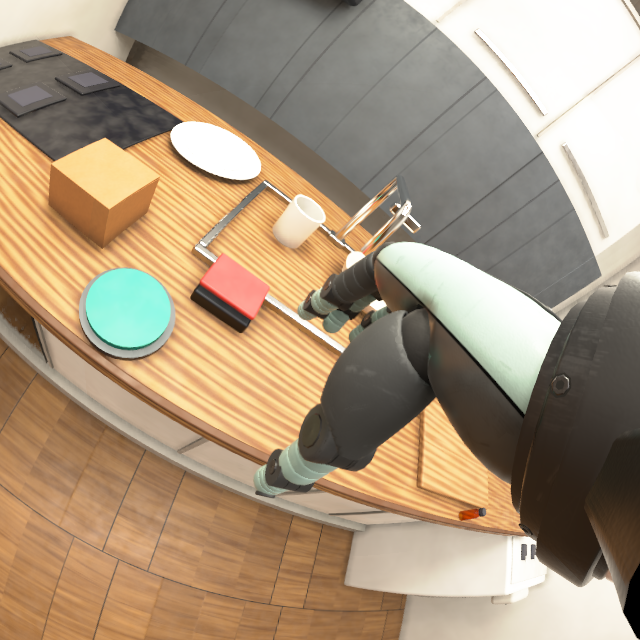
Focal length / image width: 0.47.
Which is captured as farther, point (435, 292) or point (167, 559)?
point (167, 559)

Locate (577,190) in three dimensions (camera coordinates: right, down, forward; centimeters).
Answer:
(111.2, -55.9, 88.2)

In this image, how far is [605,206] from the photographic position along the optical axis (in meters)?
0.868

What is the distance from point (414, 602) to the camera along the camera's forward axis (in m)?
1.170

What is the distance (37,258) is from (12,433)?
931mm

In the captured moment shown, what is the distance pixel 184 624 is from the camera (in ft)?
2.087

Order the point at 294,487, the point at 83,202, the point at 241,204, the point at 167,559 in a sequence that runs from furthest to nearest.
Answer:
the point at 167,559, the point at 241,204, the point at 83,202, the point at 294,487

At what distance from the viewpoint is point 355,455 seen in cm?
8.9

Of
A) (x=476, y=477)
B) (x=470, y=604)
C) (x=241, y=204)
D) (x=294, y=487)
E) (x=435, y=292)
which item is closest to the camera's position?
(x=435, y=292)

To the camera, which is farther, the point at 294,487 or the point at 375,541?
the point at 375,541

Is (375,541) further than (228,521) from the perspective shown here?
Yes

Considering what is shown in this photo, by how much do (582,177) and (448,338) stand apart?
1.436 meters

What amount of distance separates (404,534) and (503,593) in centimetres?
56.0

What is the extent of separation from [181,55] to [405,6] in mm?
868

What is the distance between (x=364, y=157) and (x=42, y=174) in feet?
3.357

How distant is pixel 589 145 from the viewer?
733mm

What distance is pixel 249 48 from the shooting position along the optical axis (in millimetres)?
773

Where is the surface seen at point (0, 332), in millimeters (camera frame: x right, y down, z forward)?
(-1192, 47, 671)

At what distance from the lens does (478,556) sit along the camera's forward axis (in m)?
0.762

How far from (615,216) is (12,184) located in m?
2.012

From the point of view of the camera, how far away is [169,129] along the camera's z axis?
1.919 feet

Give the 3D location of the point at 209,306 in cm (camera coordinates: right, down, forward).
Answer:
(-16.5, -2.0, 42.9)

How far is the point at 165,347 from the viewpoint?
37.0cm
